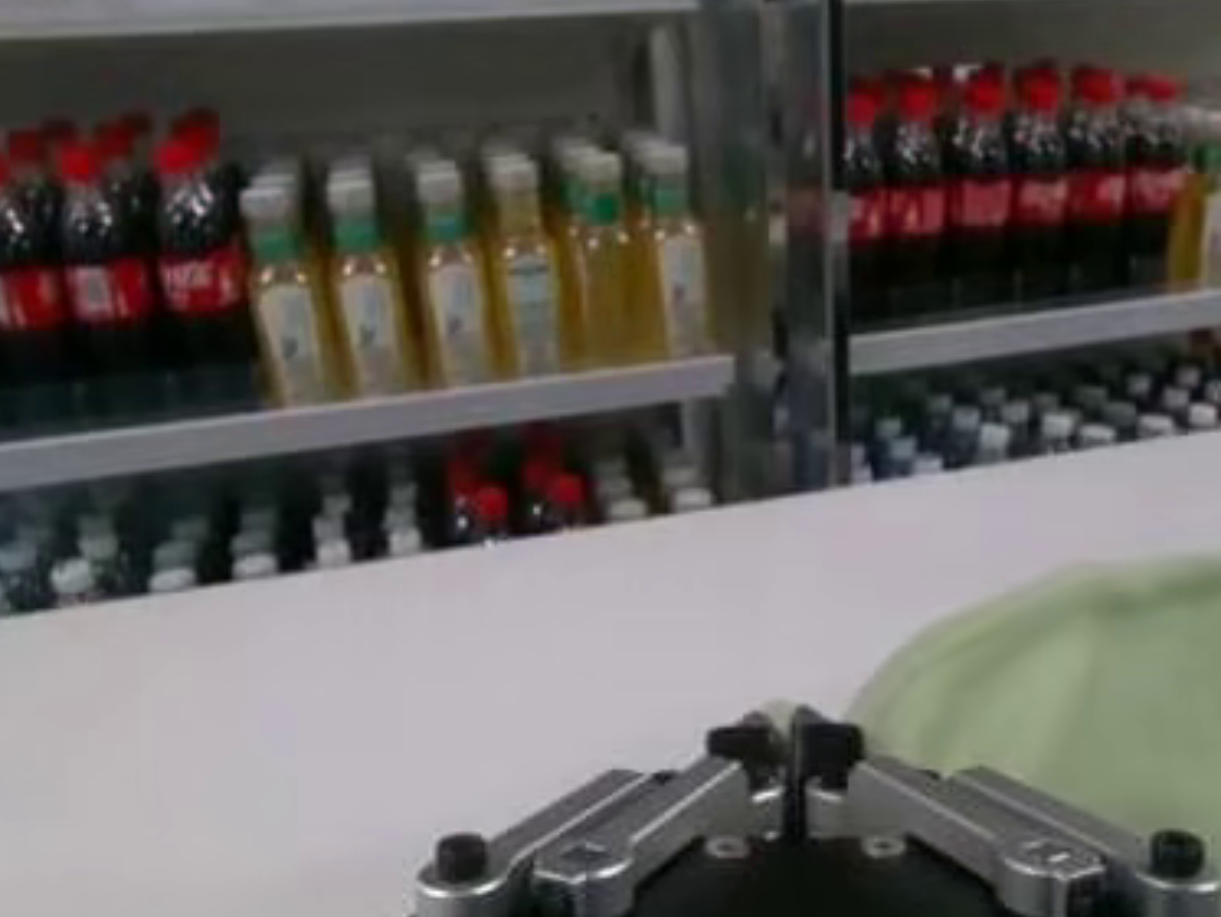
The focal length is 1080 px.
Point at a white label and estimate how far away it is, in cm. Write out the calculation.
Position in the image: (283, 299)
Opposite edges: (282, 285), (301, 401)
Size in pixels = √((301 - 282)² + (401 - 285)²) = 118 px
True size ≈ 10.5 cm
Depth = focal length × true size / size in pixels = 1080 × 10.5 / 118 = 96.1 cm
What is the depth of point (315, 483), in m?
1.198
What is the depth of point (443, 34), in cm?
122.3
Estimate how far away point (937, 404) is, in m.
1.303
